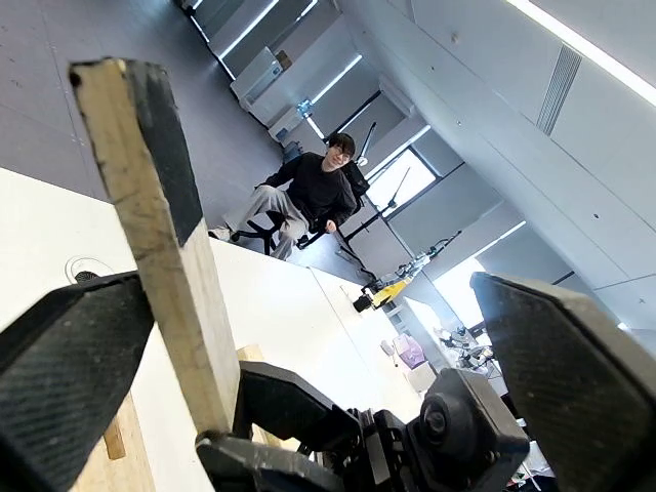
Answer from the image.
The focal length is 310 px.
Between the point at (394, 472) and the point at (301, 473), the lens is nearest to the point at (301, 473).
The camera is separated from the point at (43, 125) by 138.6 centimeters.
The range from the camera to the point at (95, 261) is 36.2 centimeters.
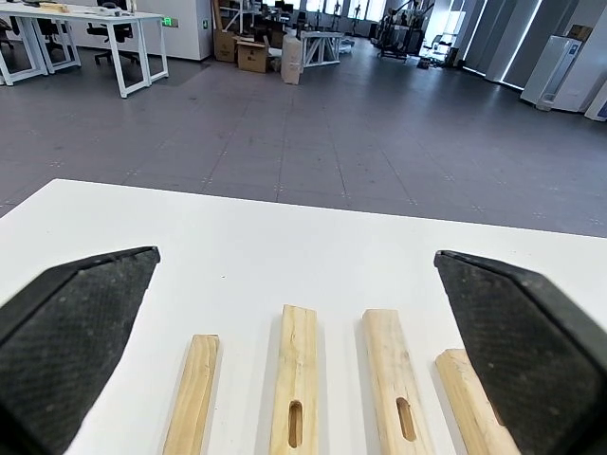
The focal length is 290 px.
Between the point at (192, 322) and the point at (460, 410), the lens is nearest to the point at (460, 410).
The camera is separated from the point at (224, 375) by 25.1 centimeters.
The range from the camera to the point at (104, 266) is 7.1 centimeters.
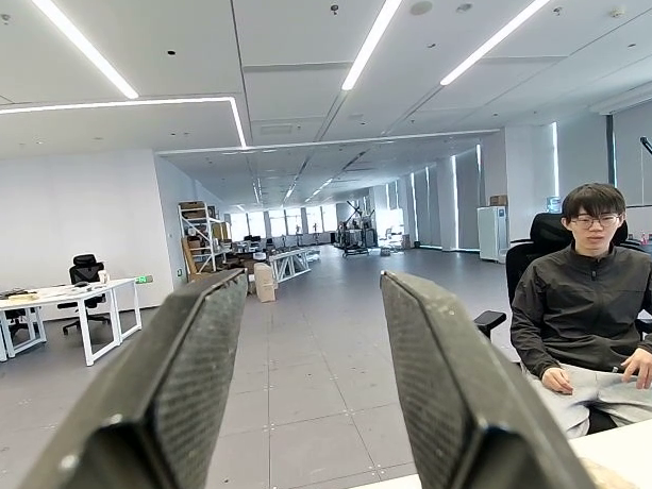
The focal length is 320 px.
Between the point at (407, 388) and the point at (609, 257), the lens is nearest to the point at (407, 388).
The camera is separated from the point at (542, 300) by 124.3 centimeters.
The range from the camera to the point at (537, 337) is 121.0 centimeters.
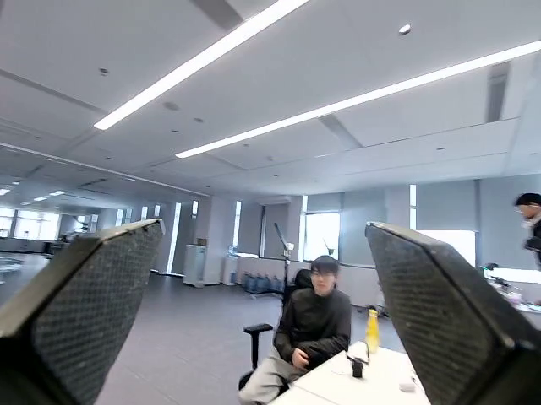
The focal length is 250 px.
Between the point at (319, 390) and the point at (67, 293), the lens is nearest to the point at (67, 293).
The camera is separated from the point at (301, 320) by 147.2 centimeters.
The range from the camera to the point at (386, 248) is 8.1 centimeters.
